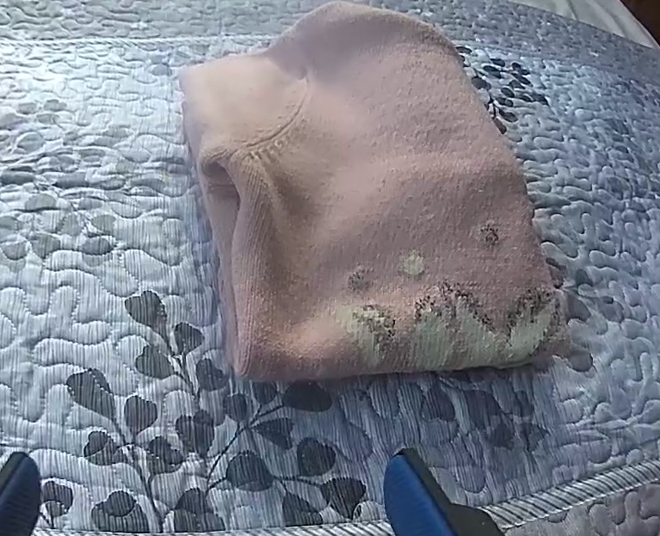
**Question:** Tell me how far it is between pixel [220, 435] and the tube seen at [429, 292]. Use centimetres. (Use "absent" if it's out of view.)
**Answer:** absent

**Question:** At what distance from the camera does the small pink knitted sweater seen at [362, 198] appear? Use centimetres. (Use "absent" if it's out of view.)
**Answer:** About 31.6 centimeters.

